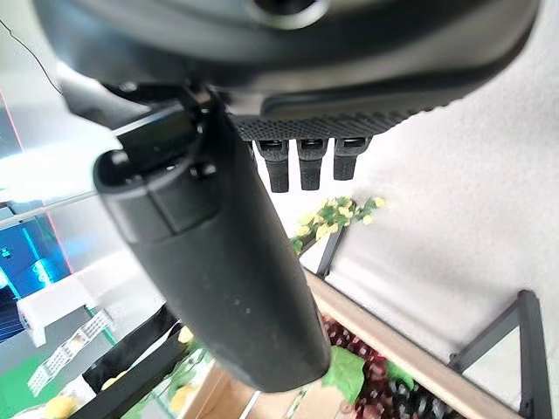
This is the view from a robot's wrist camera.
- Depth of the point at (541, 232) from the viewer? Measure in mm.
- 547 mm
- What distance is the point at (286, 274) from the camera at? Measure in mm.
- 73 mm
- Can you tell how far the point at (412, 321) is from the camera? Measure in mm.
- 783 mm
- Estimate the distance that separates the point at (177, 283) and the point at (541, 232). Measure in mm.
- 750 mm
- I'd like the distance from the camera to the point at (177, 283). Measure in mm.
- 60 mm
